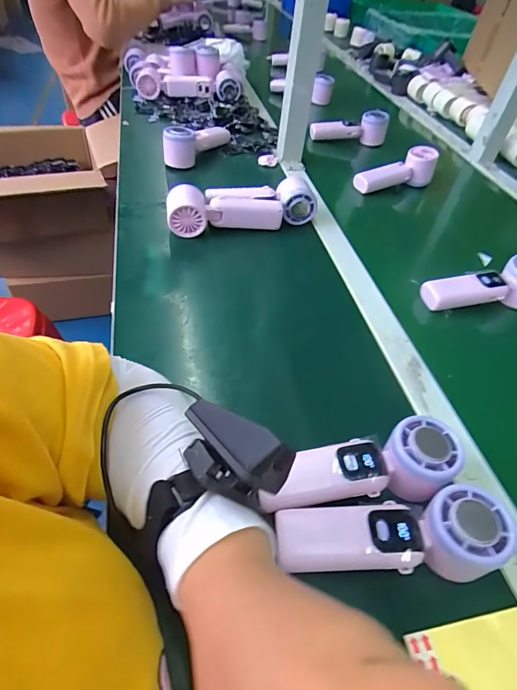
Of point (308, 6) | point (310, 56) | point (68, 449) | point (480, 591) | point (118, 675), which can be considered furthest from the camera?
point (310, 56)

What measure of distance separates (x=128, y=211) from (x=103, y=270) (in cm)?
80.7

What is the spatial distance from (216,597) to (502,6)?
135.4 centimetres

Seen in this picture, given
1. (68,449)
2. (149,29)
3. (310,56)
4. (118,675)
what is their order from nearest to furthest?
(118,675), (68,449), (310,56), (149,29)

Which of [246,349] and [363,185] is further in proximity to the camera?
[363,185]

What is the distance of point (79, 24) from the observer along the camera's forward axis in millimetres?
1176

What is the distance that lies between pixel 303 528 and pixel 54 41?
62.06 inches

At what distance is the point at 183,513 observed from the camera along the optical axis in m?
0.206

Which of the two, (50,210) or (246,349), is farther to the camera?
(50,210)

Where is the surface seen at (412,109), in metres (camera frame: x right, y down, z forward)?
(0.420, -0.643, 1.083)

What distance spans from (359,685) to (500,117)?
0.973m

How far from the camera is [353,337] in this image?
0.618 meters

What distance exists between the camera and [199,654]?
161 millimetres

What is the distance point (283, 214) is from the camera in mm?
593

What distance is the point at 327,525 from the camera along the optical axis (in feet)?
0.995

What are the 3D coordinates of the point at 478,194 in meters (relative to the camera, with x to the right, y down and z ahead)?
(0.507, -0.348, 0.912)

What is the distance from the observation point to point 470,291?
0.510 meters

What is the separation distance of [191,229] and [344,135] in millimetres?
507

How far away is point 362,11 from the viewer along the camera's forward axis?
5.711ft

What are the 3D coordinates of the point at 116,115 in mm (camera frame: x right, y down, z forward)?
(-467, -758, 1305)

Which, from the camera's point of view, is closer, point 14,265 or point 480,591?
point 480,591

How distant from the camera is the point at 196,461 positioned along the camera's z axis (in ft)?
0.703

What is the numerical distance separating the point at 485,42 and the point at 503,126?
40.7 centimetres
